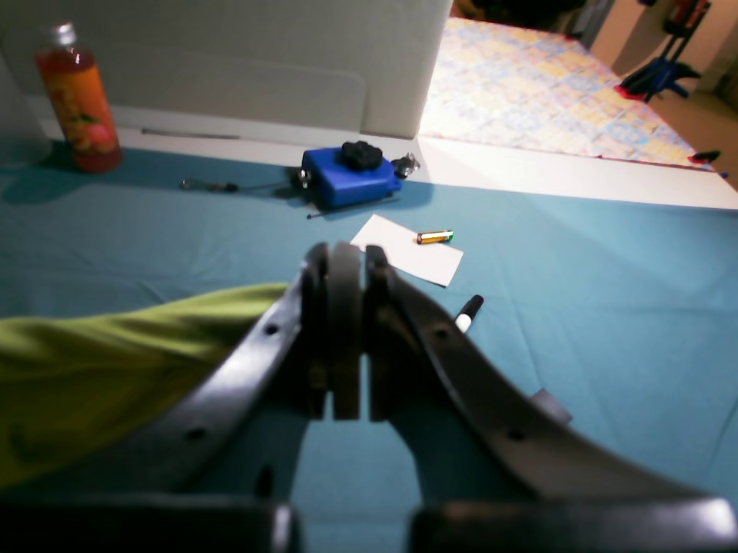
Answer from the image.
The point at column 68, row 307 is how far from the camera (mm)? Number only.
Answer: 421
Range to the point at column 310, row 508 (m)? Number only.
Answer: 0.344
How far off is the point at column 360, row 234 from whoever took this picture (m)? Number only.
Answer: 0.566
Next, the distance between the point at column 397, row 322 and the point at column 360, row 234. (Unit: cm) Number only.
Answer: 48.4
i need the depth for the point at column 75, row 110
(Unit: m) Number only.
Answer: 0.500
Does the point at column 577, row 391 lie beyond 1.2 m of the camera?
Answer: No.
